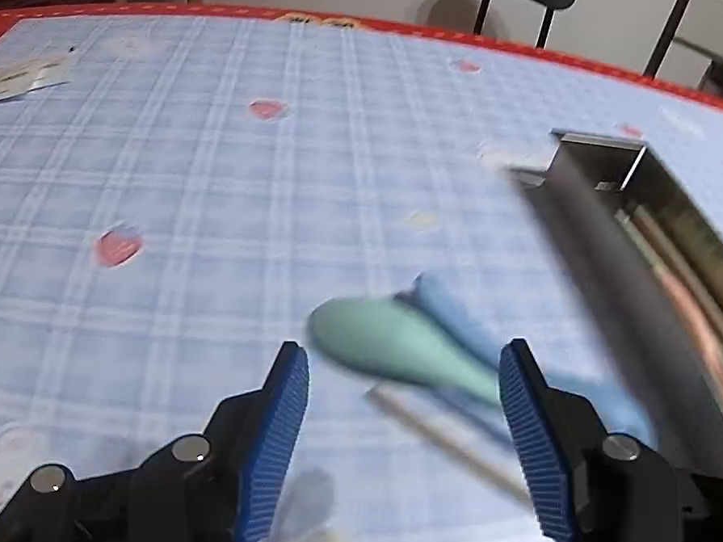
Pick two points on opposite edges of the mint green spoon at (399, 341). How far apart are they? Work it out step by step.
Actual size: about 8.0 cm
Opposite edges: (309, 318), (479, 362)
Size in pixels = sqrt((479 - 309)^2 + (362 - 318)^2) = 176 px
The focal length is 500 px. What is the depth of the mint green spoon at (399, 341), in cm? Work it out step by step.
Depth = focal length * actual size / size in pixels = 500 * 8.0 / 176 = 22.7 cm
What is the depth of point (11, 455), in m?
0.137
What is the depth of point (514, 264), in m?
0.285
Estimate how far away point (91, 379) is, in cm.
17.5
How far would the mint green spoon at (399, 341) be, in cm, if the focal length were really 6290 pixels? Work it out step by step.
Depth = focal length * actual size / size in pixels = 6290 * 8.0 / 176 = 285.9 cm
